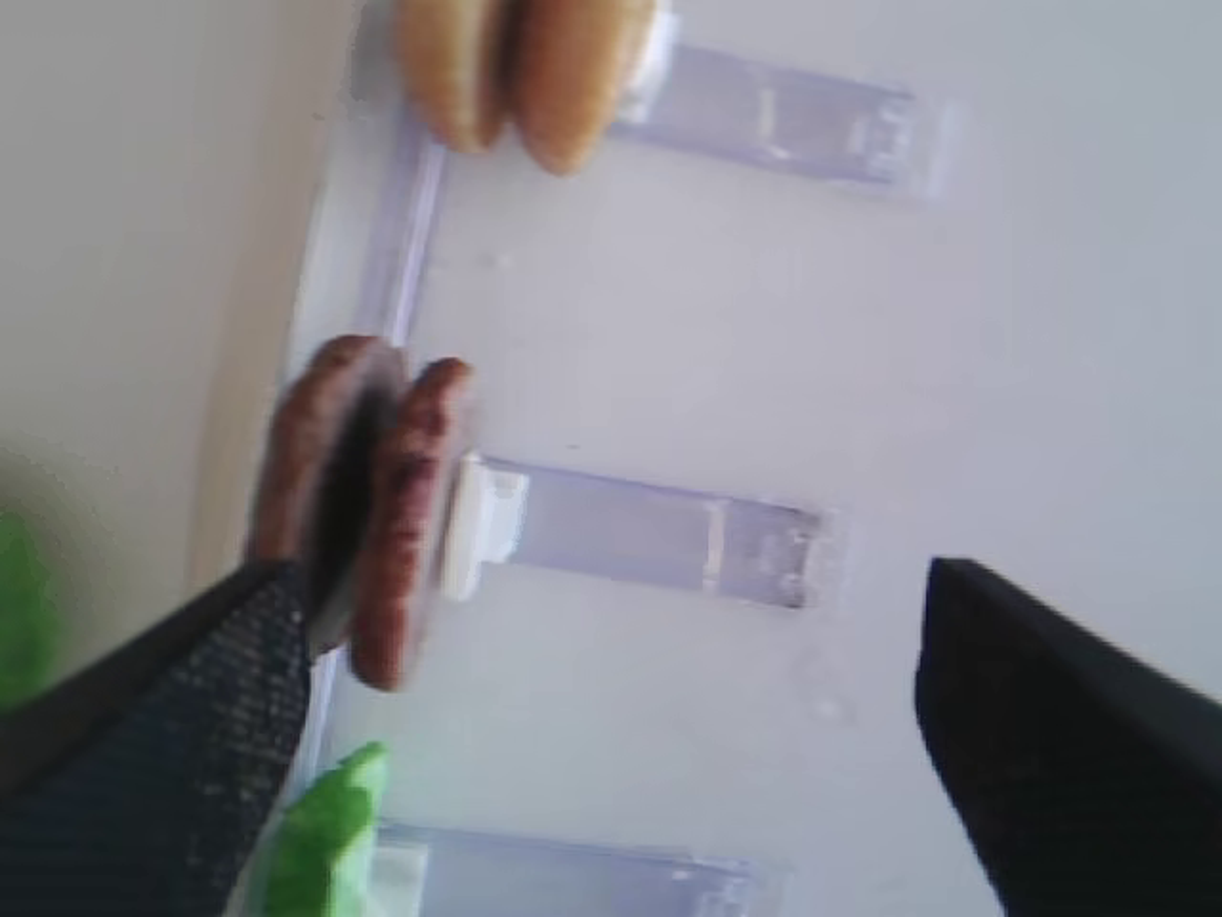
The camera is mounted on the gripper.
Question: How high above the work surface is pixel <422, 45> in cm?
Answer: roughly 8.1 cm

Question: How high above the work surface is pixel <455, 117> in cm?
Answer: roughly 6.4 cm

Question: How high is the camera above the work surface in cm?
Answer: roughly 31.7 cm

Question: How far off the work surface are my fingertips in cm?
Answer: roughly 19.6 cm

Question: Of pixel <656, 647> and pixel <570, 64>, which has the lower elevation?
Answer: pixel <656, 647>

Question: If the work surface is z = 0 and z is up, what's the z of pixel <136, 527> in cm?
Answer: roughly 0.0 cm

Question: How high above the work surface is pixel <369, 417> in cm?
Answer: roughly 6.7 cm

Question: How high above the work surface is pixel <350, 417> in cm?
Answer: roughly 7.6 cm

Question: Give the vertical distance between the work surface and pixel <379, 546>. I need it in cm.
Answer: roughly 9.5 cm

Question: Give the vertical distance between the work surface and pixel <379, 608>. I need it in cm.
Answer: roughly 9.3 cm

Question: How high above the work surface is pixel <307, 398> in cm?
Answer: roughly 8.3 cm

